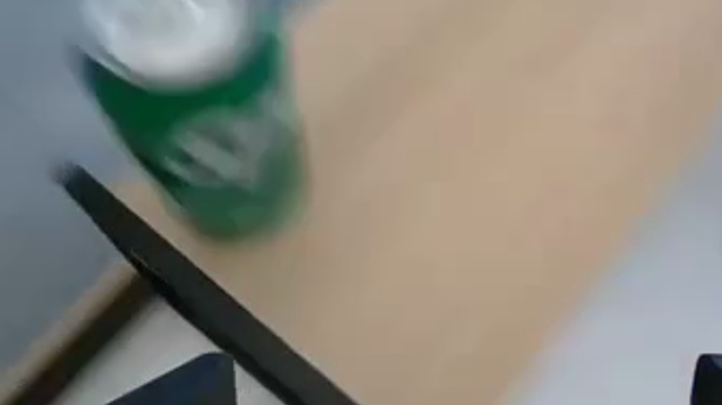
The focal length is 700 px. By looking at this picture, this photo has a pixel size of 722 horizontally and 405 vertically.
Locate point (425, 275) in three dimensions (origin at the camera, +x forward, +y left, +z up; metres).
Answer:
(0.310, -0.029, -0.033)

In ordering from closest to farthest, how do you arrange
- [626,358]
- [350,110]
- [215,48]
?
[215,48] < [350,110] < [626,358]

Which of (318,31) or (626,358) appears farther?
(626,358)

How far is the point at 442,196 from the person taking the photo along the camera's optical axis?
0.325 meters

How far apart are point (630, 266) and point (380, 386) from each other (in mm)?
247

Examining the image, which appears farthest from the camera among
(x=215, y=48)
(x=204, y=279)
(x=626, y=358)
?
(x=626, y=358)

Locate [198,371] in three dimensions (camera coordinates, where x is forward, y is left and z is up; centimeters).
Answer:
(9.6, 2.3, -2.4)

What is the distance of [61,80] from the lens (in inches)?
54.73

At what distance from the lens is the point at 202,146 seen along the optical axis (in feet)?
0.750

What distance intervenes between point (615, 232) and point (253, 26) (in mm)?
195

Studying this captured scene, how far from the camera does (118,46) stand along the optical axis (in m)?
0.205

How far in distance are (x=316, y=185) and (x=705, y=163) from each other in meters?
0.315

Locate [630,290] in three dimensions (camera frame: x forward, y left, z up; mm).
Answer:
(456, -181, -59)

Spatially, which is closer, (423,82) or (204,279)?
(204,279)

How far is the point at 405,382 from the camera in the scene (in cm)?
29.1

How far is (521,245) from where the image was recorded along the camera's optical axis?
31.6 centimetres

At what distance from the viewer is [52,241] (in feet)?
4.138

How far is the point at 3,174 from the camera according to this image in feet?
4.296

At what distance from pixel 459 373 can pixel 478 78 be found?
0.147 metres

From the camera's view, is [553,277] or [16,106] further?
[16,106]

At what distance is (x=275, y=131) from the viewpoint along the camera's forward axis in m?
0.249

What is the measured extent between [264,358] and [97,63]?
13.1cm

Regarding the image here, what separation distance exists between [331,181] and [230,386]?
0.742 feet
